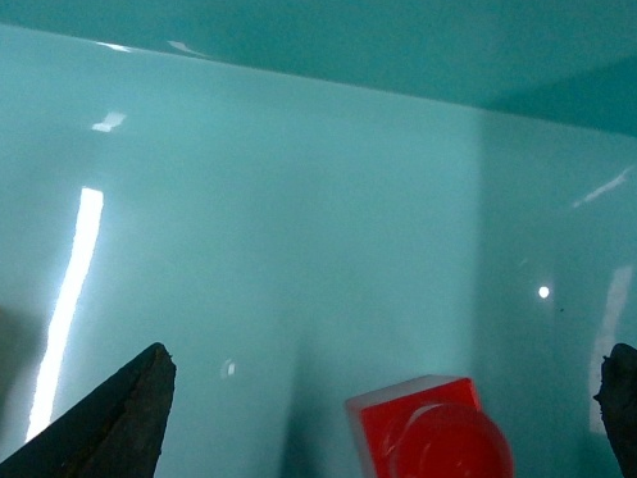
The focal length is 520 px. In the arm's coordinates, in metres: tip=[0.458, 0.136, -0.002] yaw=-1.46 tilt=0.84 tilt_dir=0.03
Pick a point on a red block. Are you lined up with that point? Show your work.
Red block: pixel (432, 453)
Where the gripper would land if lowered straight down: (344, 369)
Error right in the image ≈ 0.014 m
Error up in the image ≈ -0.020 m
Image right, in the arm's axes = (cos(yaw), sin(yaw)) = (cos(-1.46), sin(-1.46)) = (0.111, -0.994)
Image up, in the arm's axes = (-sin(yaw), cos(yaw)) = (0.994, 0.111)
Move = error right × image right + error up × image up = 0.014 × (0.111, -0.994) + (-0.020) × (0.994, 0.111) = (-0.018, -0.016) m
New position = tip + move = (0.458, 0.136) + (-0.018, -0.016) = (0.440, 0.120) m
Length of the move = √((-0.018)² + (-0.016)²) = 0.024 m
Lined up (within 0.02 m)? 0.024 ≥ 0.02, so no
